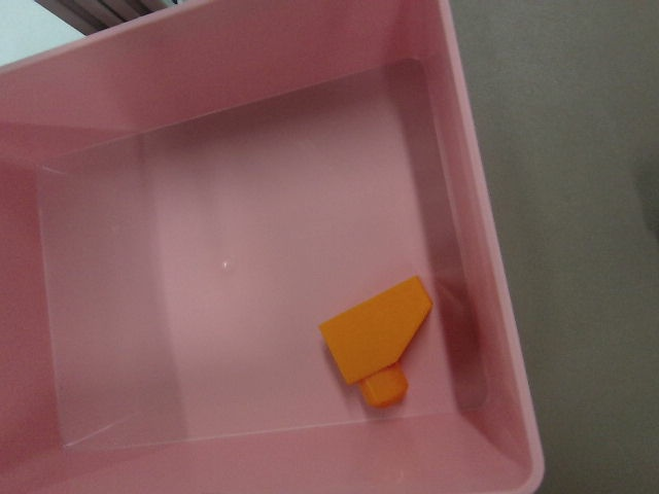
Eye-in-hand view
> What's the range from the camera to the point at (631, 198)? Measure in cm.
Around 26.8 cm.
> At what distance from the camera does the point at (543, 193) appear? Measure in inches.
The camera is 11.0 in from the point at (543, 193).
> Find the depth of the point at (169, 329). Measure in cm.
It's 32.8 cm away.
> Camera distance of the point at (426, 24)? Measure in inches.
9.7 in, roughly.
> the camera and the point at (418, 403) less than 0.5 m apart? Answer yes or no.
Yes
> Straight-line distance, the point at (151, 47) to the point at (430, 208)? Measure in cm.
The distance is about 18.2 cm.
